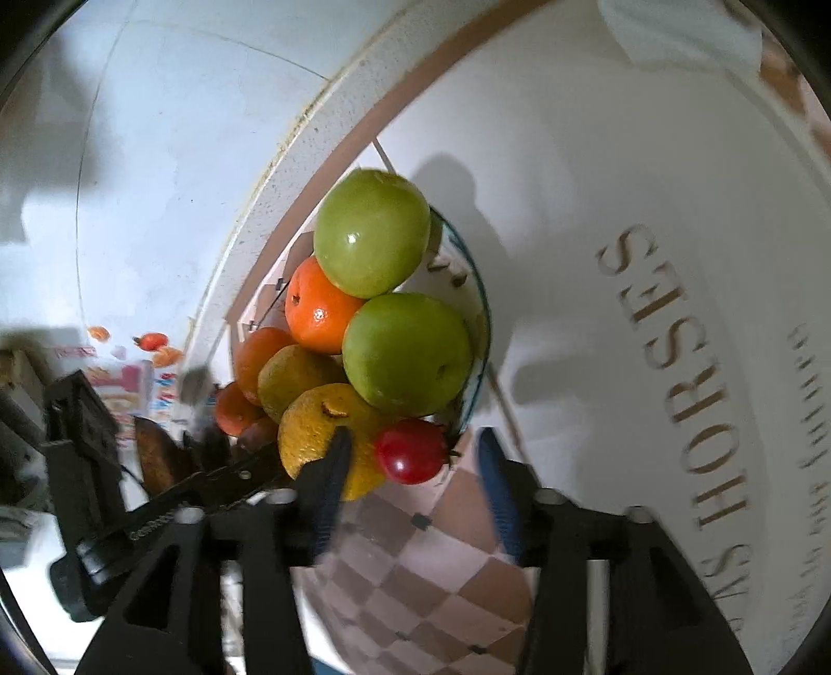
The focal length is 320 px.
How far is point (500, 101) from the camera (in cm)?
15.5
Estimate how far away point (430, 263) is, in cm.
18.3
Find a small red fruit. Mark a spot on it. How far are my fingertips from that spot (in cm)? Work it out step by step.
Where the fingertips would meet: pixel (416, 441), depth ≈ 12.9 cm
Small red fruit: pixel (411, 450), depth ≈ 12.6 cm
Forward = object depth − fingertip depth = 12.6 − 12.9 = -0.3 cm
Right of the fingertips ≈ -0.2 cm
Down from the fingertips ≈ 0.3 cm
Total distance = √(forward² + right² + down²) = √((-0.3)² + (-0.2)² + 0.3²) = 0.5 cm
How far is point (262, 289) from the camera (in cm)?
33.8
